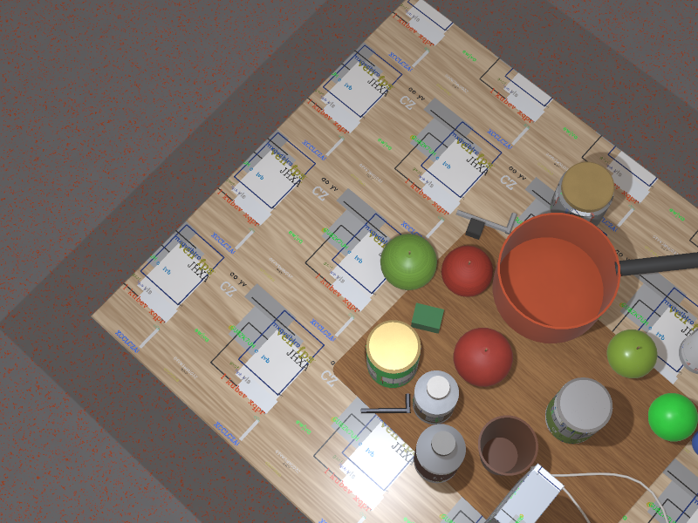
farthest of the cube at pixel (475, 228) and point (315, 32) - point (315, 32)
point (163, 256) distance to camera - 162 centimetres
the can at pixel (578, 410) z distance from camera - 142 centimetres
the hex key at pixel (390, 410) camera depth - 153 centimetres
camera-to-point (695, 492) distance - 149 centimetres
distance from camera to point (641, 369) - 149 centimetres
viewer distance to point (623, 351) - 149 centimetres
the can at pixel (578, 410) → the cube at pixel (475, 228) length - 32 centimetres
